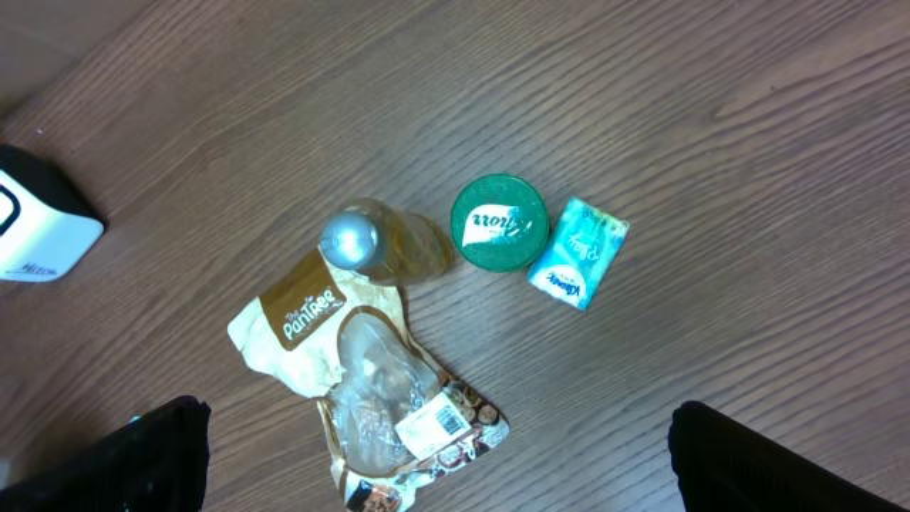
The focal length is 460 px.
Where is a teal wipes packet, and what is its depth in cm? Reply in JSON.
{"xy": [570, 268], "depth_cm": 35.1}
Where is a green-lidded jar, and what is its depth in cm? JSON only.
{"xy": [501, 222], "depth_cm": 29.9}
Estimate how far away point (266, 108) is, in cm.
42.9
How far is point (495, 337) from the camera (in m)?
0.387
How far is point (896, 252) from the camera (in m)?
0.335
